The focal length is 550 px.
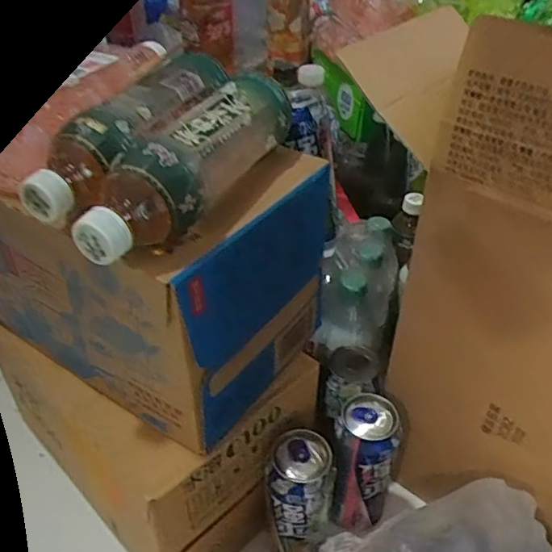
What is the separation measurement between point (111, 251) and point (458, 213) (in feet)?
0.831

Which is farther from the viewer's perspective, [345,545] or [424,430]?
[424,430]

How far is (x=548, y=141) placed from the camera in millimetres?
353

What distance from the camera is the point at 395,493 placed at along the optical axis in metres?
0.641

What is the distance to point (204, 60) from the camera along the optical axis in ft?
1.469

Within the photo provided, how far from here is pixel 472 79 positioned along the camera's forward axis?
1.212 ft

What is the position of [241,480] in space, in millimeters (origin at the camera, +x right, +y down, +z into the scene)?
(-32, 191, 518)

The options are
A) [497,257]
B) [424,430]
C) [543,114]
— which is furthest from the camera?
[424,430]

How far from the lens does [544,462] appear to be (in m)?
0.483

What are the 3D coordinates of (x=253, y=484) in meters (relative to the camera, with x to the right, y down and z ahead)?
(-0.022, 0.204, 0.541)

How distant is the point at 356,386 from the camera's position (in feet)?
1.851

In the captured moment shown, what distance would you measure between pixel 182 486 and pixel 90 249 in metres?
0.230

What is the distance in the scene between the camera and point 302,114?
0.543 meters

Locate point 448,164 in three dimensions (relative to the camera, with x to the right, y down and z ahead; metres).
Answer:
(0.127, -0.082, 0.408)

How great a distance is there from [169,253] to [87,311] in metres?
0.111

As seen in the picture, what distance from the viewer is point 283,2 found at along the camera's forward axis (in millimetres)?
972

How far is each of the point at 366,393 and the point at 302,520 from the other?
0.134m

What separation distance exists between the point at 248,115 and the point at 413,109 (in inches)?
6.13

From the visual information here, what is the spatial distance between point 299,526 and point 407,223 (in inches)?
17.02

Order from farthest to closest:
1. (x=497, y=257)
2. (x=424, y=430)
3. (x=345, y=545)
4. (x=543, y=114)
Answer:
(x=424, y=430), (x=345, y=545), (x=497, y=257), (x=543, y=114)

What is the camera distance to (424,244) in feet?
1.449

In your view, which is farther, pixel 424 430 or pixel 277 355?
pixel 424 430
